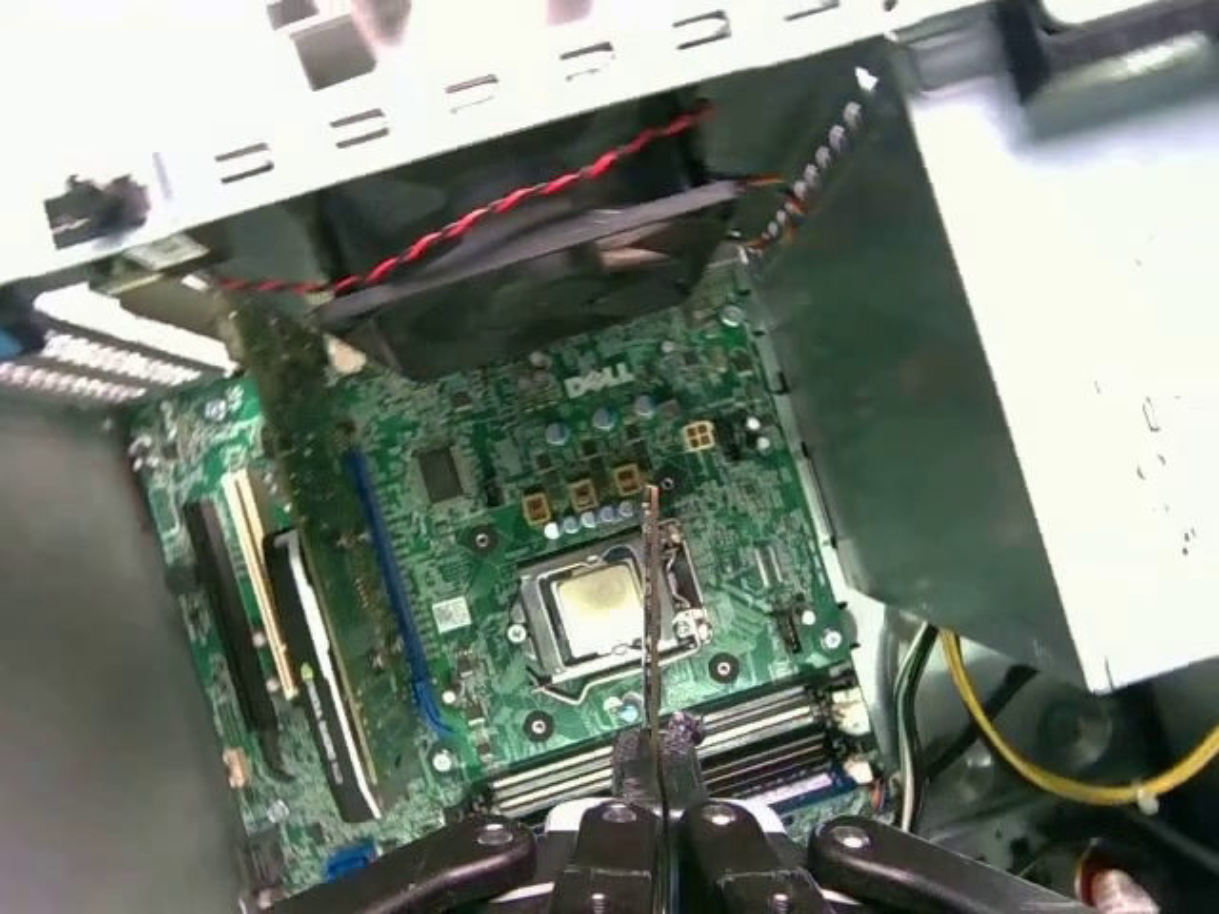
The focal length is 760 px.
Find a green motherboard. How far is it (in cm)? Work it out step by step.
Pixel: (442, 524)
Edges: (184, 613), (813, 528)
Apparent size = √((813 − 184)² + (613 − 528)²) = 635 px
Actual size ≈ 24.6 cm
Depth = focal length × actual size ÷ apparent size = 760 × 24.6 ÷ 635 = 29.4 cm
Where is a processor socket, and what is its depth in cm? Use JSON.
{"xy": [578, 608], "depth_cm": 28.7}
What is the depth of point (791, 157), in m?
0.21
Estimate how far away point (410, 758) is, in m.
0.26
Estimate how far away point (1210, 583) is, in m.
0.15
